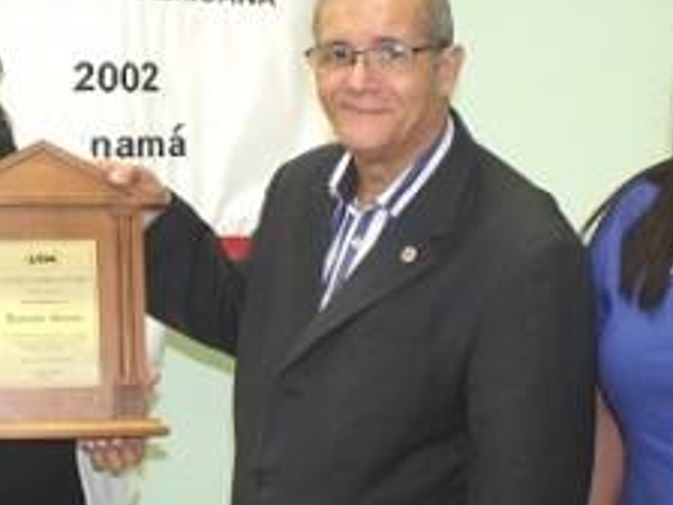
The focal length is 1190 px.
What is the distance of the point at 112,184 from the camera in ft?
5.98

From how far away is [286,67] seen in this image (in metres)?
2.69

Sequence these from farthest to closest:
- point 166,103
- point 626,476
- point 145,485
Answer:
point 145,485 > point 166,103 > point 626,476

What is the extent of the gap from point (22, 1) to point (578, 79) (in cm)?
148

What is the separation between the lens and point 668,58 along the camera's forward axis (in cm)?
325

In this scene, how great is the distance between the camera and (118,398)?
5.96ft

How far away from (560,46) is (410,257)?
70.1 inches

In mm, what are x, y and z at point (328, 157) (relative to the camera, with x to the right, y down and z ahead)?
(-14, -147, 1867)

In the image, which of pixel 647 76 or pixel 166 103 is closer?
pixel 166 103

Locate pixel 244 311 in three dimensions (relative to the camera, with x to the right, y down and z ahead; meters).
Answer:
(-0.14, 0.09, 1.84)

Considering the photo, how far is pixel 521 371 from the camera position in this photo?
4.96 feet

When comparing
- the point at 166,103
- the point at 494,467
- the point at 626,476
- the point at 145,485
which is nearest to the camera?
the point at 494,467

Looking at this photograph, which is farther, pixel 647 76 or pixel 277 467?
pixel 647 76

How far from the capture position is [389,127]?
63.6 inches

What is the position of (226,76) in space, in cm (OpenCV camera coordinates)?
(-24, -39, 265)

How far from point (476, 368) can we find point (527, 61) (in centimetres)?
182

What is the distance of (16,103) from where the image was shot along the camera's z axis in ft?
8.32

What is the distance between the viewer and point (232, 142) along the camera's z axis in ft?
8.77

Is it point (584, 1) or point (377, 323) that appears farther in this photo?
point (584, 1)

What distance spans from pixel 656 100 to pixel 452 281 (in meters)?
1.89

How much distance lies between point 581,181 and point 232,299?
156cm

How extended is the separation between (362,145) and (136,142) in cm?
110

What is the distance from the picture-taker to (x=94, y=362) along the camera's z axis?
181 cm
